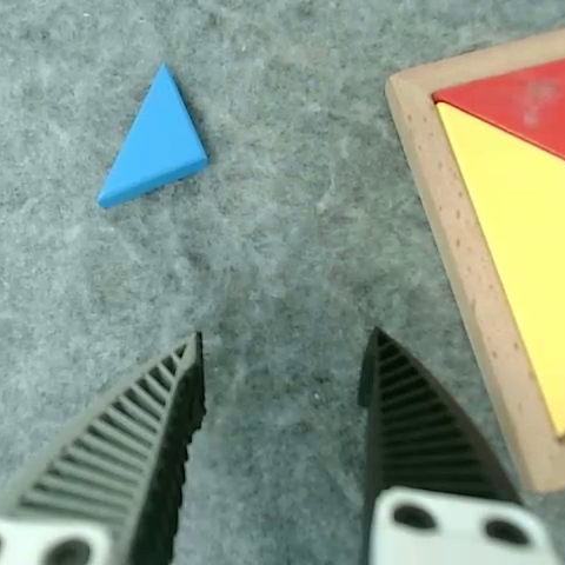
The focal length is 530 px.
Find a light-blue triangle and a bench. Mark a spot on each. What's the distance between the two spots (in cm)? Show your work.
Light-blue triangle: pixel (157, 147), depth ≈ 15.2 cm
Bench: pixel (2, 296), depth ≈ 15.2 cm
Gap in the image plane ≈ 6.1 cm
Depth gap = 15.2 − 15.2 = 0.0 cm
Distance = √(gap in the image plane² + depth gap²) = √(6.1² + 0.0²) = 6.1 cm
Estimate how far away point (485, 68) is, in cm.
14.9
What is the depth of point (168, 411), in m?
0.099
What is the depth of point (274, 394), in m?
0.143
